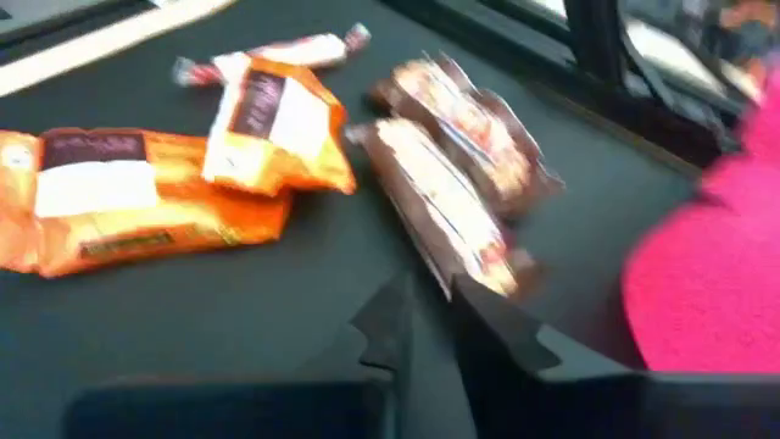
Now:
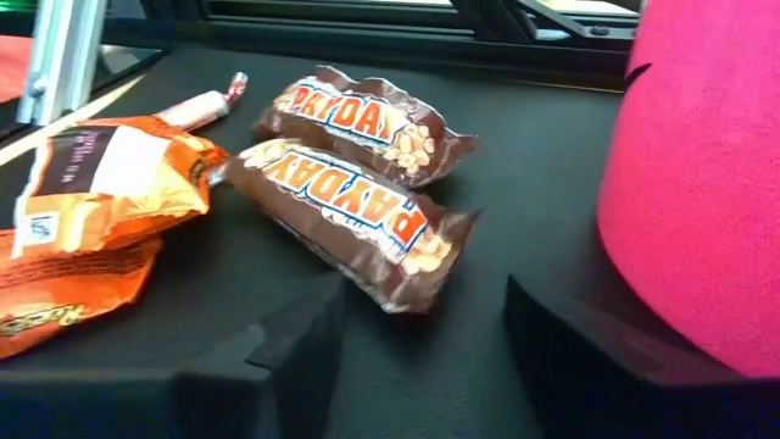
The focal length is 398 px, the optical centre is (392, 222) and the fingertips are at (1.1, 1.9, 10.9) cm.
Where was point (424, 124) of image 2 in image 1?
[526, 157]
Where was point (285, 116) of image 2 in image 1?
[406, 96]
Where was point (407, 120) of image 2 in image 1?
[513, 146]
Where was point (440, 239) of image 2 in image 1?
[511, 277]
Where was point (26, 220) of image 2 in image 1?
[219, 150]
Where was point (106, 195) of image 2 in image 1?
[282, 150]
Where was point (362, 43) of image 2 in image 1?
[481, 31]
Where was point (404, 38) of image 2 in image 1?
[517, 43]
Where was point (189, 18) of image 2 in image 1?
out of view
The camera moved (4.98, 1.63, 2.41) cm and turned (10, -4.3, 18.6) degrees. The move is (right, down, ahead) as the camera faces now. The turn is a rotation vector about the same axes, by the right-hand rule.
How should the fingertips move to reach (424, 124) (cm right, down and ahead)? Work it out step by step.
In image 1: (526, 157)
Lens distortion: small
Without the rotation = (526, 157) rotated by (-10, 4.3, -18.6) degrees = (539, 181)
Shift in x = 539 - 424 = 115 px
Pixels from centre = 539 - 392 = 147 px
Depth = (focal length · move right - pixels from centre · move ahead) / shift = (398 · 4.98 - 147 · 2.41) / 115 = (1982.04 - 354.27) / 115 = 1627.77 / 115 = 14.2 cm
Right of the camera = (x - centre x) · depth / focal length = (424 - 392) · 14.2 / 398 = 1.1 cm
Down from the camera = (y - centre y) · depth / focal length = (124 - 222) · 14.2 / 398 = -3.5 cm
Offset = (right, down, depth) - fingertips = (1.1, -3.5, 14.2) - (1.1, 1.9, 10.9) = (0.0, -5.4, 3.3) cm
Between the fingers? no
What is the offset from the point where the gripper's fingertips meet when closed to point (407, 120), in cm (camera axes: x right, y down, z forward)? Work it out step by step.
In image 1: (513, 146)
Lens distortion: small
Without the rotation = (513, 146) rotated by (-10, 4.3, -18.6) degrees = (523, 175)
Shift in x = 523 - 407 = 116 px
Pixels from centre = 523 - 392 = 131 px
Depth = (focal length · move right - pixels from centre · move ahead) / shift = (398 · 4.98 - 131 · 2.41) / 116 = (1982.04 - 315.71) / 116 = 1666.33 / 116 = 14.4 cm
Right of the camera = (x - centre x) · depth / focal length = (407 - 392) · 14.4 / 398 = 0.5 cm
Down from the camera = (y - centre y) · depth / focal length = (120 - 222) · 14.4 / 398 = -3.7 cm
Offset = (right, down, depth) - fingertips = (0.5, -3.7, 14.4) - (1.1, 1.9, 10.9) = (-0.6, -5.6, 3.5) cm
Between the fingers? no
